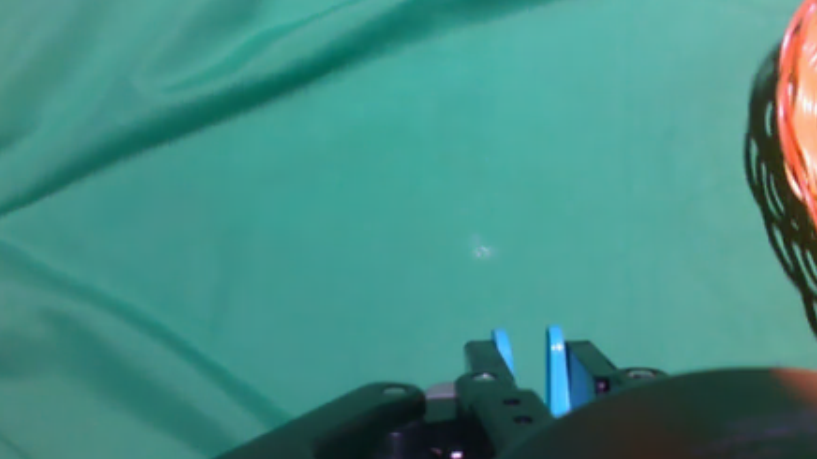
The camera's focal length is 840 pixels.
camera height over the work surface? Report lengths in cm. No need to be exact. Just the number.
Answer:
35
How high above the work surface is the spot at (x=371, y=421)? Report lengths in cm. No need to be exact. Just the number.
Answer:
22
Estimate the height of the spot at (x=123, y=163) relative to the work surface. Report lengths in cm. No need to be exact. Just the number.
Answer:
0
